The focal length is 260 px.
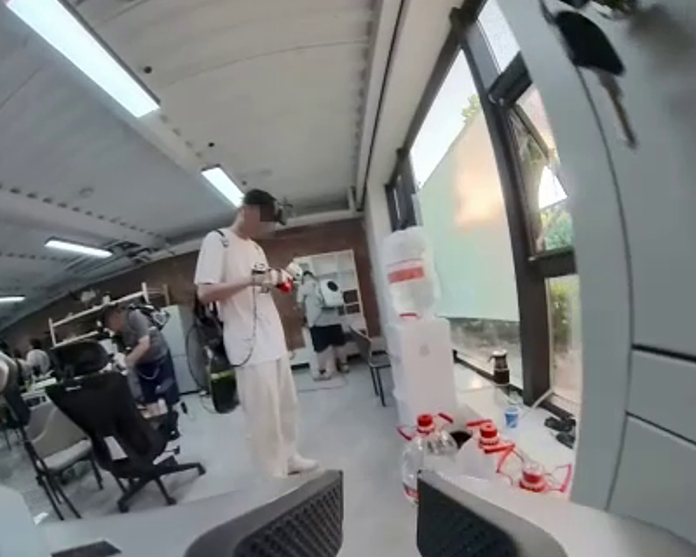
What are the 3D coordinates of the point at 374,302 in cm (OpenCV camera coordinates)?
(41.2, 38.3, 418.9)

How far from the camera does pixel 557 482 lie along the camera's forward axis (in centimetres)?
40.0

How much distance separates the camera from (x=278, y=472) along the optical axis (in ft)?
3.642

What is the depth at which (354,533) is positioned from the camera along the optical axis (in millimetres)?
803

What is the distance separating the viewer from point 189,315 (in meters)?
4.013

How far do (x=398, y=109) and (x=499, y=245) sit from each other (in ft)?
5.156

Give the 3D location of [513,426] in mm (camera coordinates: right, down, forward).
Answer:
(686, 595, 837)

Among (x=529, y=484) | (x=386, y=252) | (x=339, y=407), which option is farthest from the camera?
(x=339, y=407)

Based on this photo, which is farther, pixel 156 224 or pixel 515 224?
pixel 156 224

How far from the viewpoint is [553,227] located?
3.031 feet

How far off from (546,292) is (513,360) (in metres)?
0.484

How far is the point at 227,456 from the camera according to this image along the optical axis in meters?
1.688

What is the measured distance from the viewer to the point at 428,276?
4.267ft

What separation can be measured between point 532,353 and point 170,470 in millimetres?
2326

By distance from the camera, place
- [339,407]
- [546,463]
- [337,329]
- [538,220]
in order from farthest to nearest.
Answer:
[337,329] > [339,407] > [538,220] > [546,463]

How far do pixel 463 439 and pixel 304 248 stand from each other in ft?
12.443

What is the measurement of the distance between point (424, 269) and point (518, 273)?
0.453 m

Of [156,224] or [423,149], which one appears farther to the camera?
[156,224]

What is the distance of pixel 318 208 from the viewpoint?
438.9cm

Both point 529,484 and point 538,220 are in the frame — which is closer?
point 529,484

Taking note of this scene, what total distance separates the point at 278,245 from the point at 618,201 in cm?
443.9

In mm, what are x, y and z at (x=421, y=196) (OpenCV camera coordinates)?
(690, -817, 2527)

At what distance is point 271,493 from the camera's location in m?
0.068
